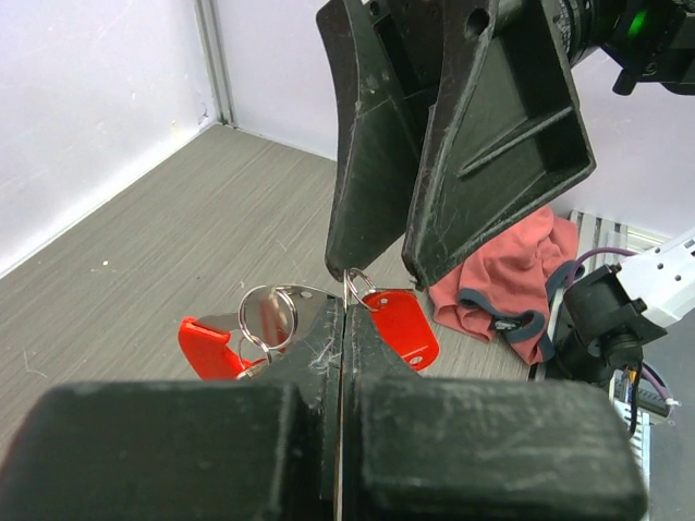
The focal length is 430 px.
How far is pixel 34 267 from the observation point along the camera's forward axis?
61.2 cm

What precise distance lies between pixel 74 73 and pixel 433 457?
30.32 inches

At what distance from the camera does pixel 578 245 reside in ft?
2.15

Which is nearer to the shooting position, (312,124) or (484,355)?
(484,355)

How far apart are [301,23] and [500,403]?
80.9 cm

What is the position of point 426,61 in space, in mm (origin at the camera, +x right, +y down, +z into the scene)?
(32, -81, 173)

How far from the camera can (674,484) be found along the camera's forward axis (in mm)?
439

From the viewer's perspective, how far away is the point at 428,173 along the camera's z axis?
0.13 m

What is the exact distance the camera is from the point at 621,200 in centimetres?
68.4

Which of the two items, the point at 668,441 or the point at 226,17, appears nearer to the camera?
the point at 668,441

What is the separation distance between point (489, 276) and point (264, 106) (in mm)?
580

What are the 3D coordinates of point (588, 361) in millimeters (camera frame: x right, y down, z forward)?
(271, 113, 474)

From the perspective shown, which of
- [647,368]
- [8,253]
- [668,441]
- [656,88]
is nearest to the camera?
[668,441]

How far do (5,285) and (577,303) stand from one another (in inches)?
29.00

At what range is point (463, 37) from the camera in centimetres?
13.1

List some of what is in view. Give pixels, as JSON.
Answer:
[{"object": "thin silver wire keyring", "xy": [351, 283]}]

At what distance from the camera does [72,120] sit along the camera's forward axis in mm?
638

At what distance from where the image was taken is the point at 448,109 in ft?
0.42
